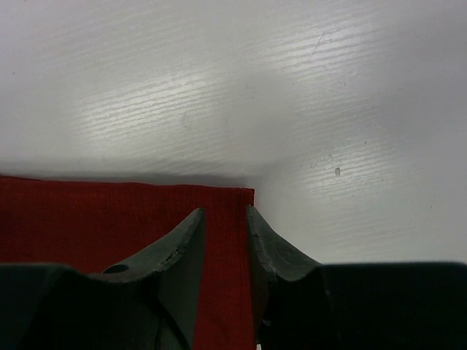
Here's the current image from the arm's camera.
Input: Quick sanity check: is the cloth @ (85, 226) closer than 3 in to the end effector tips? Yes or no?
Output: no
